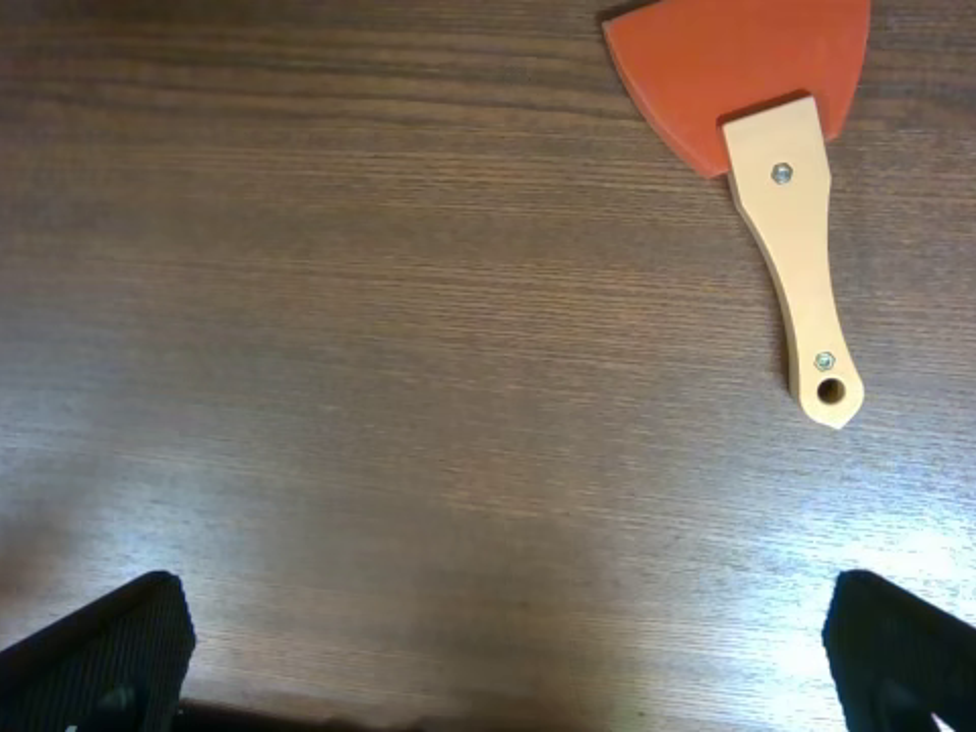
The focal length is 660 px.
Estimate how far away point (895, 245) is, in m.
0.265
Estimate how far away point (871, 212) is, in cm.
26.4
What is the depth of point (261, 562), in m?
0.344
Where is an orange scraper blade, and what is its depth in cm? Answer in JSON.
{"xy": [718, 59], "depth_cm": 25.3}
